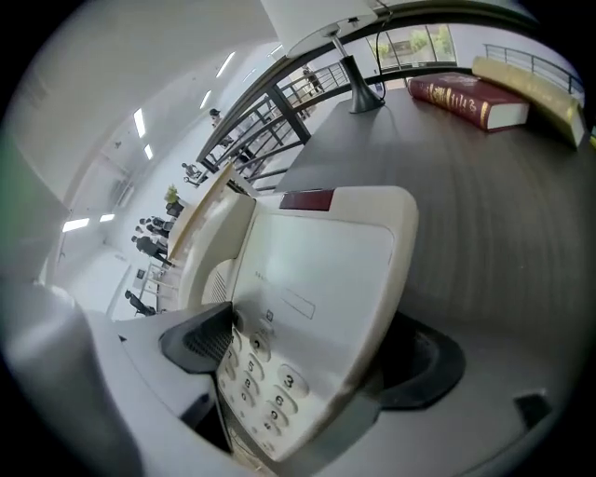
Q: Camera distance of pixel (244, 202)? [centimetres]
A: Approximately 10.1 centimetres.
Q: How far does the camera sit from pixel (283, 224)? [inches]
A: It's about 3.2 inches away.
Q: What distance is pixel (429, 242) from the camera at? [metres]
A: 0.089 metres or so.
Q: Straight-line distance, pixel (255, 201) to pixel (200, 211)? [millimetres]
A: Looks like 991 millimetres.
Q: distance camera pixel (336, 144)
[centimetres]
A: I'd say 23.1 centimetres.
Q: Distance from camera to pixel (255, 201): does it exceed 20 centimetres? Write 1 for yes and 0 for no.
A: 0
